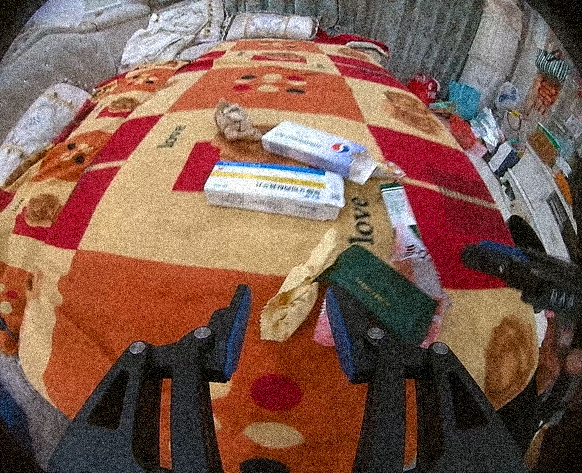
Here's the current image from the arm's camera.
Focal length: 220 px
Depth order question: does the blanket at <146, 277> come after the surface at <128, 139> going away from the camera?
no

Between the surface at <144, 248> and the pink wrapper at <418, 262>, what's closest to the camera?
the pink wrapper at <418, 262>

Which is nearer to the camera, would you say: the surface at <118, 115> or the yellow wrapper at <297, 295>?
the yellow wrapper at <297, 295>

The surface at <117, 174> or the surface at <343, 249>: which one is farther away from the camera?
the surface at <117, 174>

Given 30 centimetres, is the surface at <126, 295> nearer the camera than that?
yes

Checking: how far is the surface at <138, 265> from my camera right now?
16.4 centimetres

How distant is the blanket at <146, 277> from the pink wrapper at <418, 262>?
21.0 centimetres

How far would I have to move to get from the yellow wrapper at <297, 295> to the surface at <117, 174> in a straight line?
26.6 centimetres

